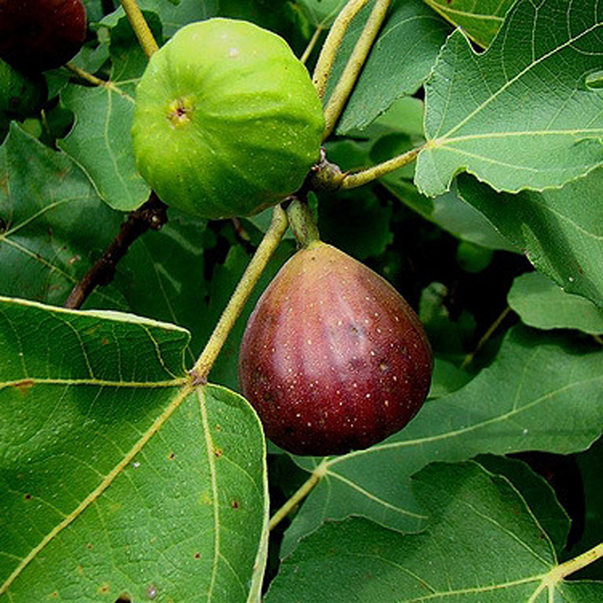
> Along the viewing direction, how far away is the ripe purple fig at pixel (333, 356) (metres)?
0.366
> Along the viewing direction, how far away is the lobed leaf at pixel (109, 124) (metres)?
0.450
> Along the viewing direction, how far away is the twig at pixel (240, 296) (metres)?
0.386
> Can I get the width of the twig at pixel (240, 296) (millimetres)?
4
